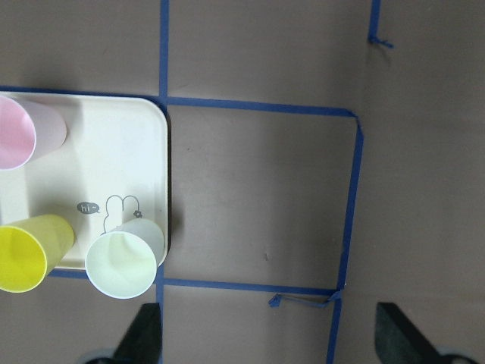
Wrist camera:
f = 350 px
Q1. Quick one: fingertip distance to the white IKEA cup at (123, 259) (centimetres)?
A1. That's about 33.5 centimetres.

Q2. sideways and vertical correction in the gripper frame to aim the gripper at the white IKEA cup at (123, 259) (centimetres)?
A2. The gripper should go 16.8 centimetres to the left and 7.2 centimetres down.

